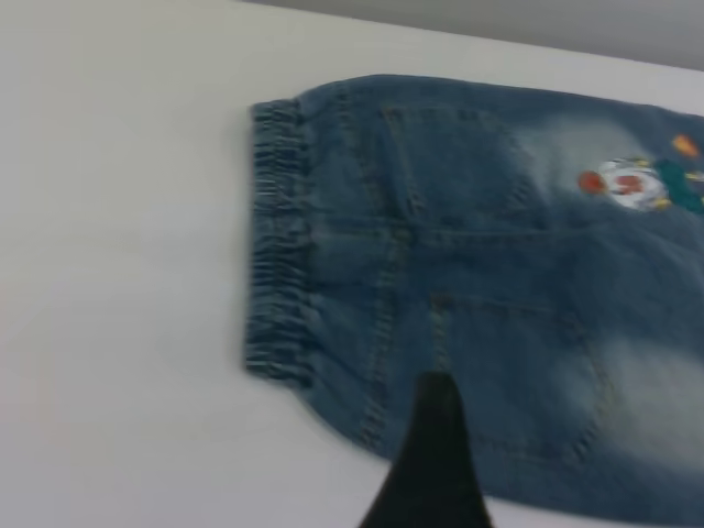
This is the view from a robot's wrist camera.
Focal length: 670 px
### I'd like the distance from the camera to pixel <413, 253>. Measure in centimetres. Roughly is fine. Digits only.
45

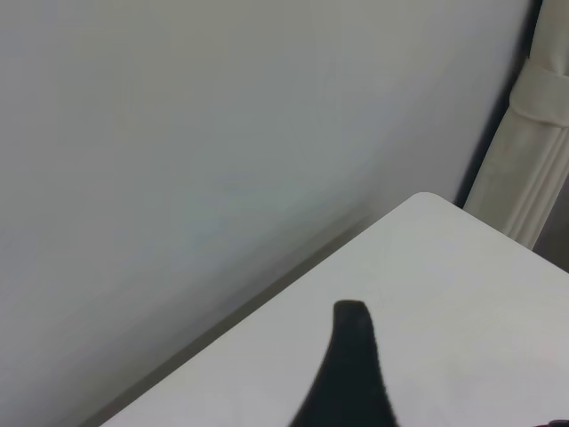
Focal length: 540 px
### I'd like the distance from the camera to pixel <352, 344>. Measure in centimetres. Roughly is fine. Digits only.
10

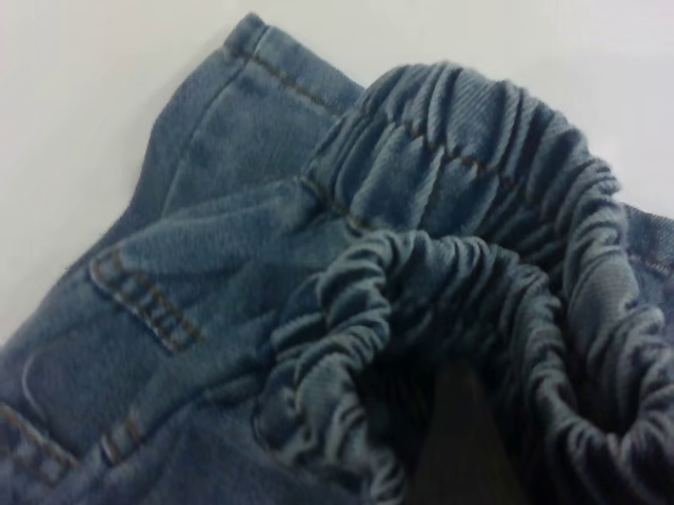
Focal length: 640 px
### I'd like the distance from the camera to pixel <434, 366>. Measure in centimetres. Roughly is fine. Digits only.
15

